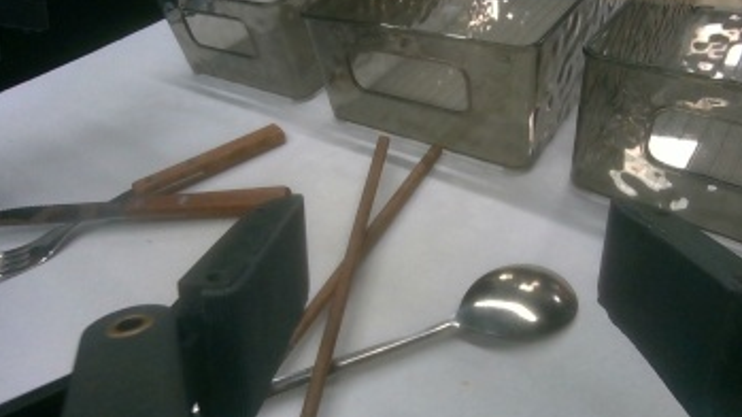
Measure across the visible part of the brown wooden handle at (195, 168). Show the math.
True size ≈ 9.7 cm
Edge pixels: (136, 194), (283, 132)
Size in pixels = √((283 − 136)² + (194 − 132)²) = 160 px
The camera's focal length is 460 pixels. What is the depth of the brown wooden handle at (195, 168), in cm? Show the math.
Distance from the camera = focal length × true size ÷ size in pixels = 460 × 9.7 ÷ 160 = 27.9 cm
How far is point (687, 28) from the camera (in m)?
0.356
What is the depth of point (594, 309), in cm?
19.5
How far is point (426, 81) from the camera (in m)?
0.269
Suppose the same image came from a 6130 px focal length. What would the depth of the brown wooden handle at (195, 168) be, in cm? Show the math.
Distance from the camera = focal length × true size ÷ size in pixels = 6130 × 9.7 ÷ 160 = 371.6 cm
